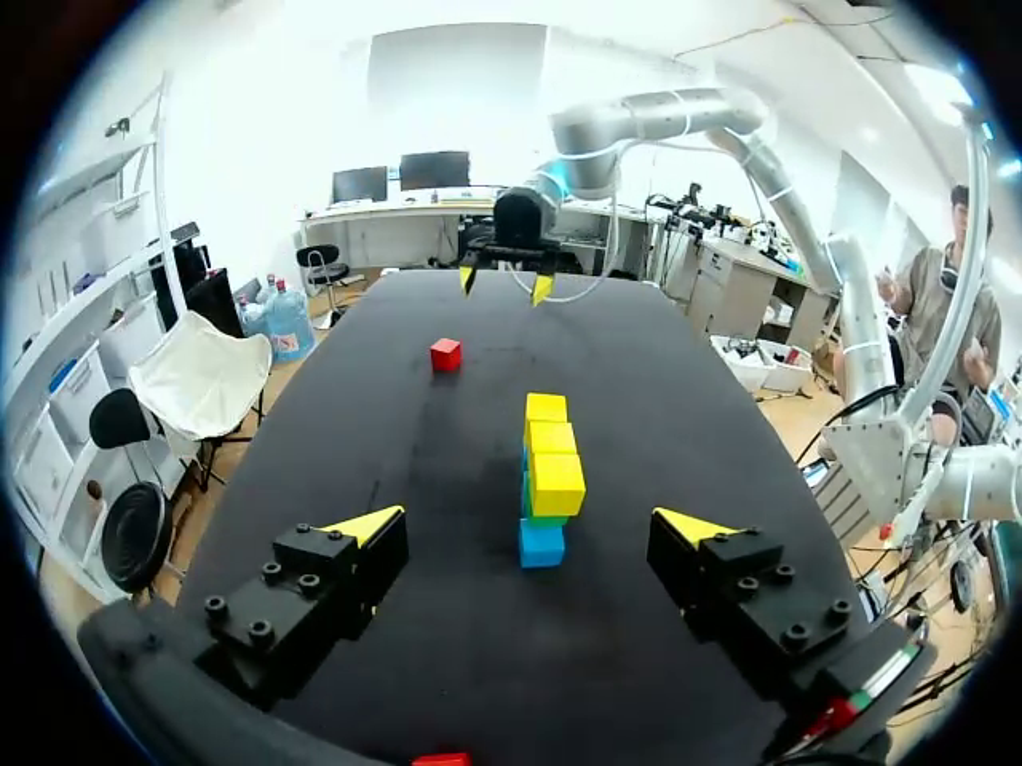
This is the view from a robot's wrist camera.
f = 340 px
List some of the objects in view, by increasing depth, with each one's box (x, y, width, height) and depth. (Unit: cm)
- yellow cube: [529, 453, 57, 64]; 19.7 cm
- blue cube: [519, 519, 46, 49]; 22.5 cm
- yellow cube: [527, 421, 51, 34]; 23.2 cm
- red cube: [430, 338, 31, 34]; 42.2 cm
- plastic water bottle: [240, 295, 28, 42]; 142.9 cm
- plastic water bottle: [265, 279, 50, 82]; 164.3 cm
- white storage bin: [711, 335, 62, 58]; 172.6 cm
- black office chair: [295, 244, 55, 86]; 177.2 cm
- white storage bin: [759, 340, 52, 53]; 177.6 cm
- computer monitor: [399, 152, 70, 40]; 245.4 cm
- computer monitor: [332, 166, 56, 37]; 248.3 cm

